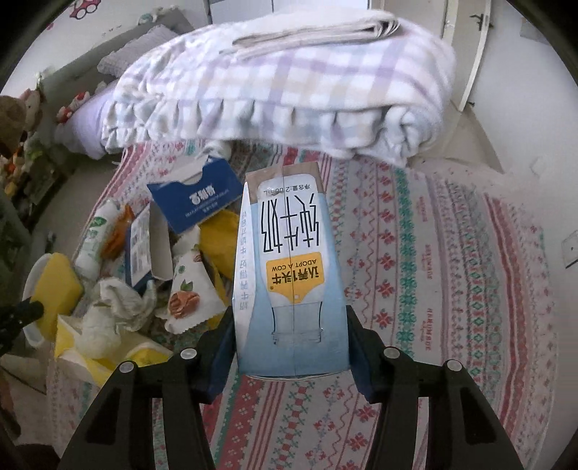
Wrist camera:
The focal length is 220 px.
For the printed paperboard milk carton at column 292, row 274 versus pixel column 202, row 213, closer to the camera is the printed paperboard milk carton at column 292, row 274.
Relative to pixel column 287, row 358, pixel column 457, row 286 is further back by 0.096 metres.
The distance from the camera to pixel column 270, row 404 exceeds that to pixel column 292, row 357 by 0.062 metres.
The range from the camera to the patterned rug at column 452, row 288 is 0.181 metres.
